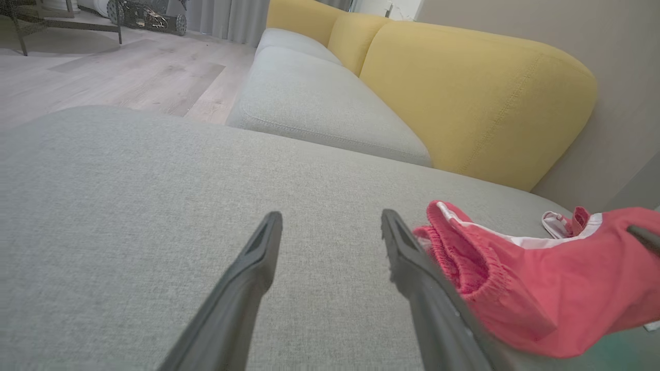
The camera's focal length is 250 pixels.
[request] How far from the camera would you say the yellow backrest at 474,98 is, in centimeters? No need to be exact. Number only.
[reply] 66
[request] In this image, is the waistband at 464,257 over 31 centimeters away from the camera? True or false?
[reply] false
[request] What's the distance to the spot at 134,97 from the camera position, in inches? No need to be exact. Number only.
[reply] 47
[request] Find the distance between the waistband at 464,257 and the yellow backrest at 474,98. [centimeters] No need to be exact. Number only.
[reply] 62
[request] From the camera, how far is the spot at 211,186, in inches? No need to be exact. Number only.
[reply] 10
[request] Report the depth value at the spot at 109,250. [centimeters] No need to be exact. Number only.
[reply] 18
